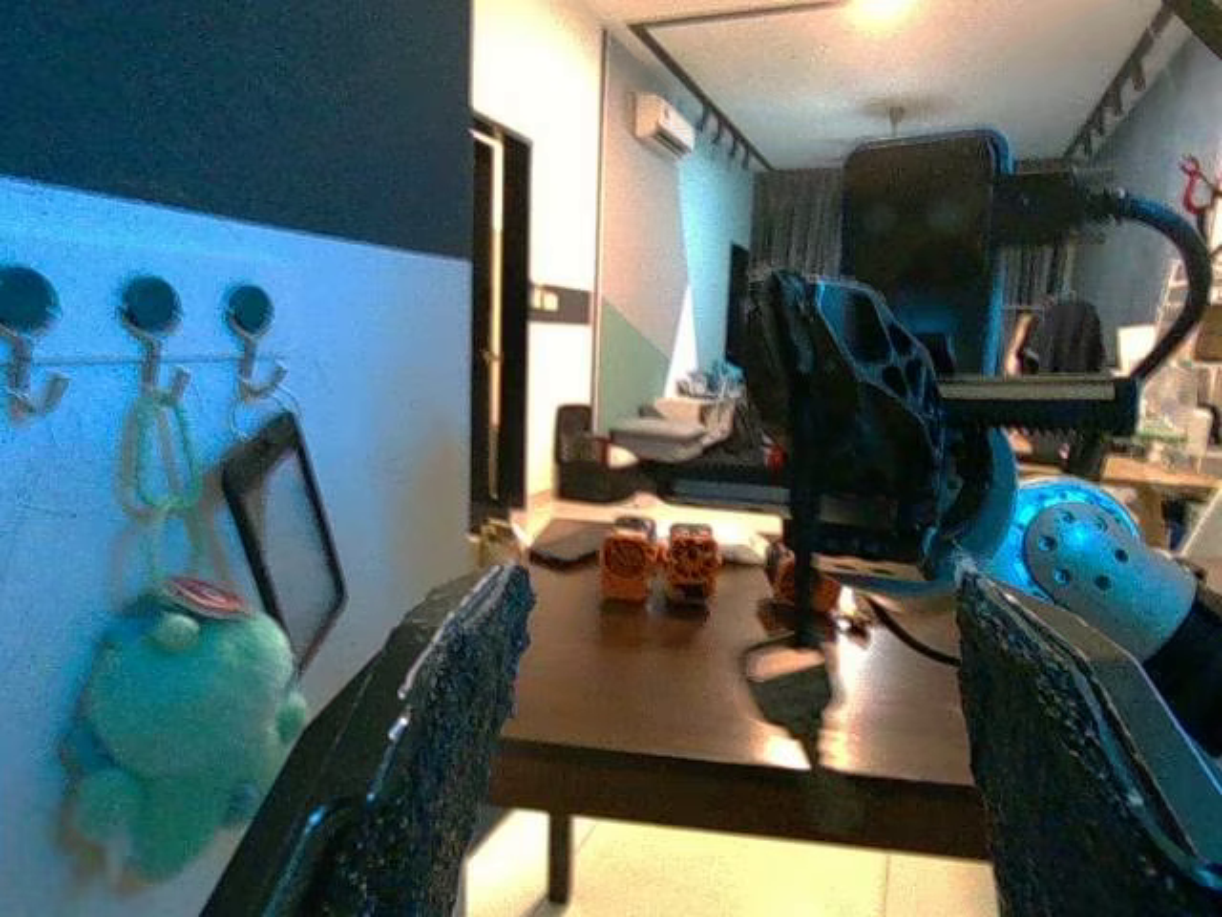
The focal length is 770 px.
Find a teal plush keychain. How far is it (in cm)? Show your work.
Pixel: (193, 715)
Edges: (111, 627), (293, 663)
Apparent span = sqrt((293 - 111)^2 + (663 - 627)^2) = 186 px
Physical span: about 6.6 cm
Distance = focal length * physical span / apparent span = 770 * 6.6 / 186 = 27.3 cm
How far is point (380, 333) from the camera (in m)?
0.380
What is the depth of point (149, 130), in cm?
26.6
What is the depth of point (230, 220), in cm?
29.3
